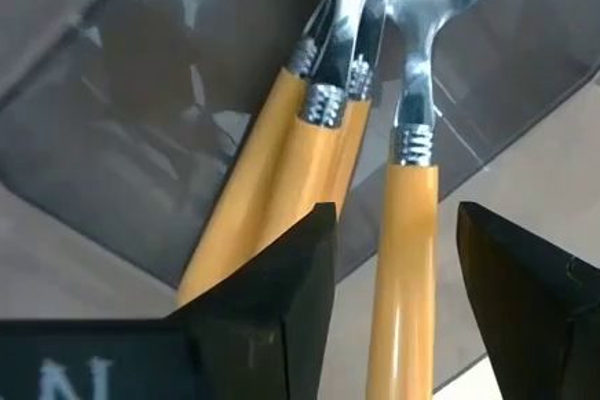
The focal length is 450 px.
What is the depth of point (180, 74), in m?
0.133
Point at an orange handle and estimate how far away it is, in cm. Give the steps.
Location: (402, 331)
Edges: (376, 282), (435, 284)
Span in pixels = √((435 − 376)² + (284 − 282)²) = 59 px
Real span ≈ 1.6 cm
Distance = focal length × real span ÷ span in pixels = 450 × 1.6 ÷ 59 = 12.2 cm
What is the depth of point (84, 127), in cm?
13.4
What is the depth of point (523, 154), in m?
0.172
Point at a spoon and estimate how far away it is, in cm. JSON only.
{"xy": [427, 0], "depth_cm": 11.7}
